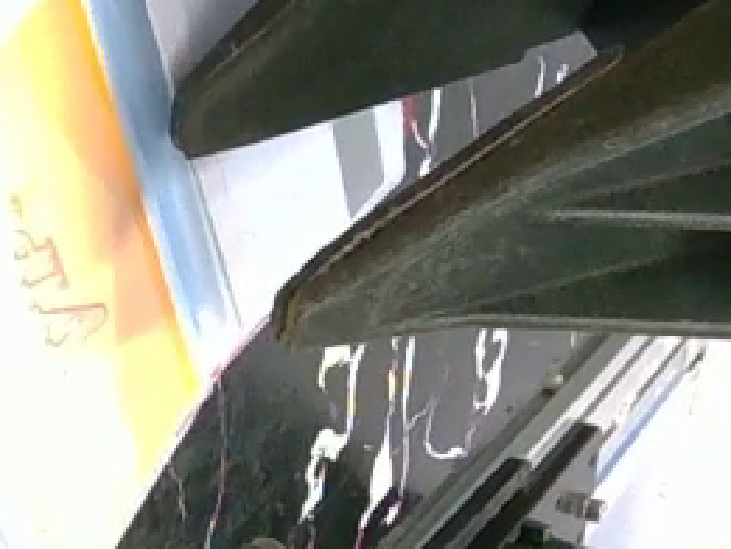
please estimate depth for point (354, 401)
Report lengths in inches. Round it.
The range from the camera to point (354, 401) is 12in.
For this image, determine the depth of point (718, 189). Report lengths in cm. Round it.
Relative to the camera, point (718, 189) sits at a depth of 18cm.
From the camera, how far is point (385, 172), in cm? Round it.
In camera coordinates, point (385, 172) has a depth of 26cm.
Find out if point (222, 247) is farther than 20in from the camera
no
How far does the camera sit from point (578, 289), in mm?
The range from the camera to point (578, 289) is 192mm.
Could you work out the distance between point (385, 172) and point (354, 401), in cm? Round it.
Between point (385, 172) and point (354, 401), the distance is 7cm.
